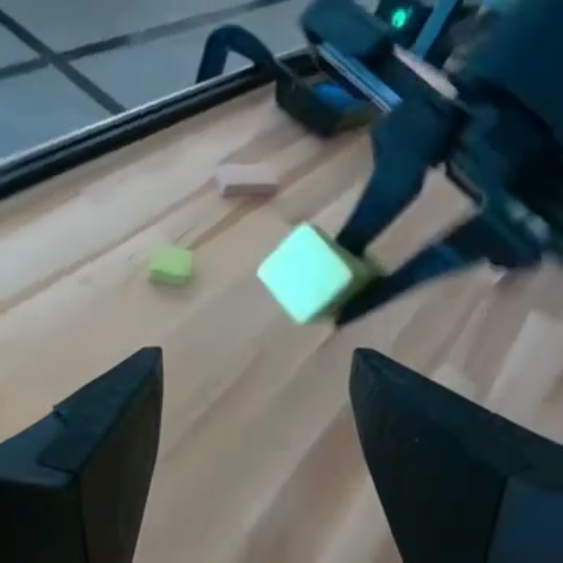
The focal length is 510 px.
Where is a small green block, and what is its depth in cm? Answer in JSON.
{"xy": [172, 258], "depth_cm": 42.3}
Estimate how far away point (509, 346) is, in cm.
47.8
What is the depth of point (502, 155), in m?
0.182
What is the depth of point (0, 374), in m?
0.342
